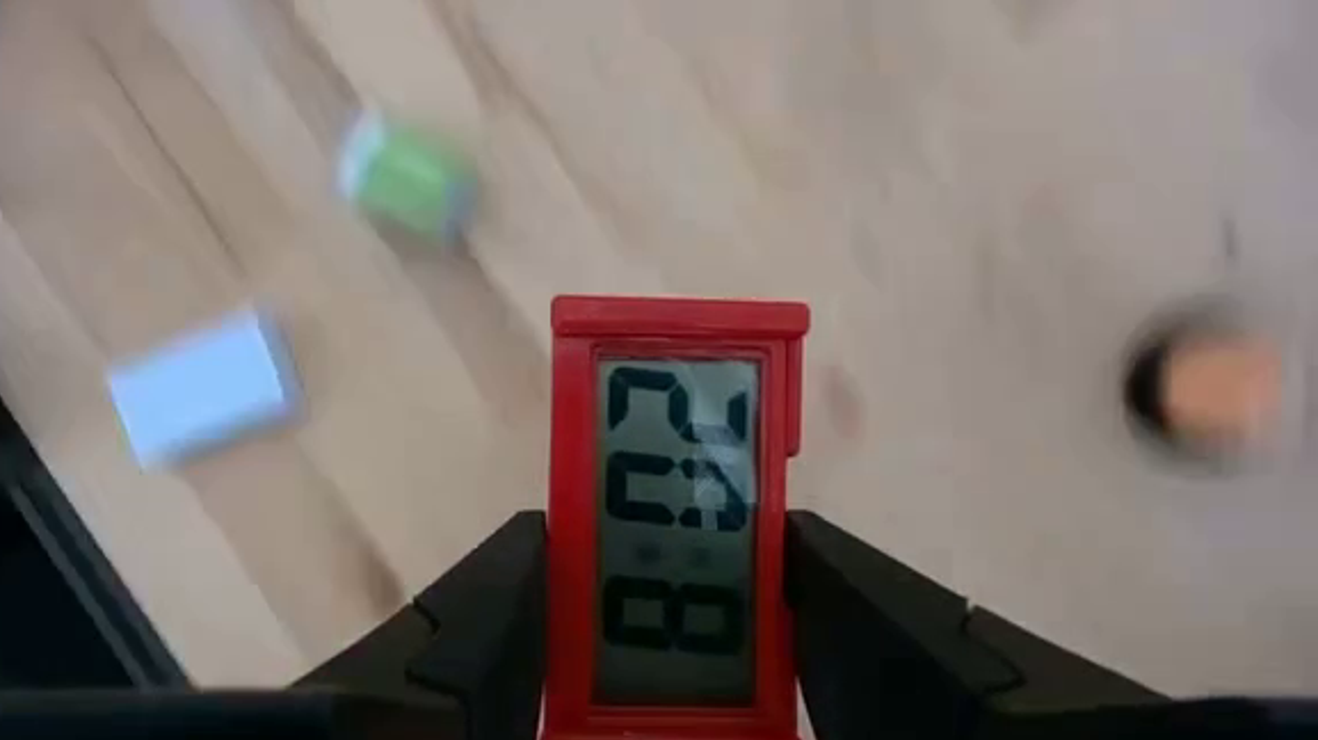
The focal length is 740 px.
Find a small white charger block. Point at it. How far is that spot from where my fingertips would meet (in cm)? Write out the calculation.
Where the fingertips would meet: pixel (662, 540), depth: about 10.9 cm
Small white charger block: pixel (209, 389), depth: about 25.4 cm
Ahead = object depth - fingertip depth = 25.4 - 10.9 = 14.5 cm
Right of the fingertips: about -14.2 cm
Down from the fingertips: about -2.7 cm
Total distance = sqrt(ahead^2 + right^2 + down^2) = sqrt(14.5^2 + (-14.2)^2 + (-2.7)^2) = 20.5 cm
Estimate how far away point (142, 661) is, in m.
0.278
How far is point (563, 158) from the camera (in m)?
0.254
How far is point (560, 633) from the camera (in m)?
0.096
